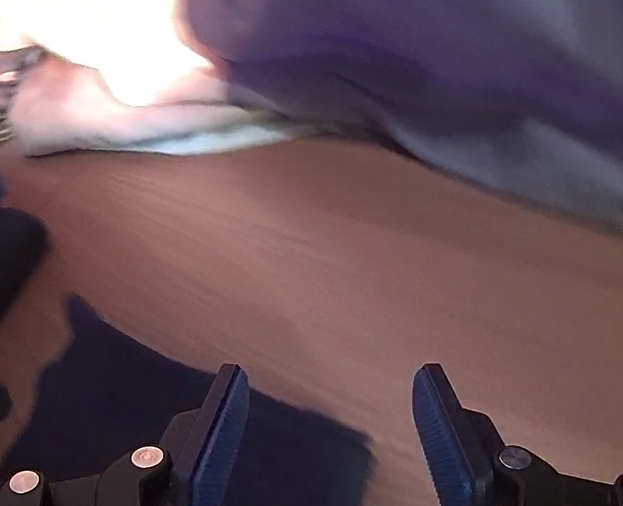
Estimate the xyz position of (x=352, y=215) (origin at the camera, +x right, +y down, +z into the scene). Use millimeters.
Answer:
(27, -24, 283)

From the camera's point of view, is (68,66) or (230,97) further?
(68,66)

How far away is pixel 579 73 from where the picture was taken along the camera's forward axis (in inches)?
7.96

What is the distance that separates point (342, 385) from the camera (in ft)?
0.686

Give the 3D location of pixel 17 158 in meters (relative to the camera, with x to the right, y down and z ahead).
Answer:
(-0.390, -0.124, 0.476)

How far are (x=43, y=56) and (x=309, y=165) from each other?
16.87 inches

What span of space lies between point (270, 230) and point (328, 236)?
0.040 metres

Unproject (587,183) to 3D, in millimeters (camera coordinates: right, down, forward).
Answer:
(166, -43, 226)

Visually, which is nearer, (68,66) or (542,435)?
(542,435)

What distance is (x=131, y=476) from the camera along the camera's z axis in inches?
2.74

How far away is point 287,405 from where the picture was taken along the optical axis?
0.207m

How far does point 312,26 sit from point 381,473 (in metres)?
0.252

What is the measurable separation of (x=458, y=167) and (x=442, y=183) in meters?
0.016

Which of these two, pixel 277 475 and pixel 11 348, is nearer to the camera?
pixel 277 475

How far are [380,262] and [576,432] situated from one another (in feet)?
0.475

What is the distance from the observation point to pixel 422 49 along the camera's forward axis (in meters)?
0.235

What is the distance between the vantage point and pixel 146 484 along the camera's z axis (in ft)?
0.226

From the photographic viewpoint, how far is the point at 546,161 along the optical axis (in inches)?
9.46

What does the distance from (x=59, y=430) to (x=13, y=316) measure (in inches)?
4.82

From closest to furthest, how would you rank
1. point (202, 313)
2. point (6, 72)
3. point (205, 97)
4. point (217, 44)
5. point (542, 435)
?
point (542, 435) < point (202, 313) < point (217, 44) < point (205, 97) < point (6, 72)

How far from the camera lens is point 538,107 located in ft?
0.794

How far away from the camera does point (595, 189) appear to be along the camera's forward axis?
8.81 inches

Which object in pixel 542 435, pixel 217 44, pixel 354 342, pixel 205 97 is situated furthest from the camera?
pixel 205 97
